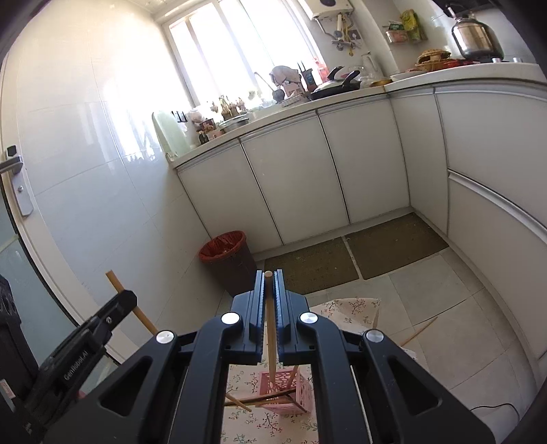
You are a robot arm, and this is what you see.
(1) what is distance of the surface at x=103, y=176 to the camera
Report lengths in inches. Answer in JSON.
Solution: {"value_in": 22.8}
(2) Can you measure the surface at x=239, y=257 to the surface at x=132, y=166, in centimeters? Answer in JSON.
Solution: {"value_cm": 66.0}
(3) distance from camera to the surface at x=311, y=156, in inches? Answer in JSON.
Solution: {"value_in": 39.2}
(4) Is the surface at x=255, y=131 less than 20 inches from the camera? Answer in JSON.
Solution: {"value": false}
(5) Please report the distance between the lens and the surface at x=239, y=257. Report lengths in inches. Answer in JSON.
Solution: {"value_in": 39.2}
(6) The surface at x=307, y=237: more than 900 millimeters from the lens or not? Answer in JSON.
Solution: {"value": true}
